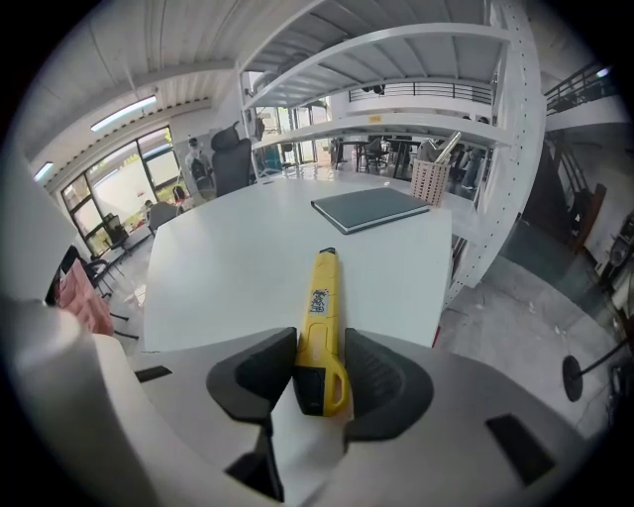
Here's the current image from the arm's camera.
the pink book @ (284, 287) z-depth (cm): not in this picture
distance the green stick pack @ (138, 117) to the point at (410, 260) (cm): no green stick pack in this image
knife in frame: true
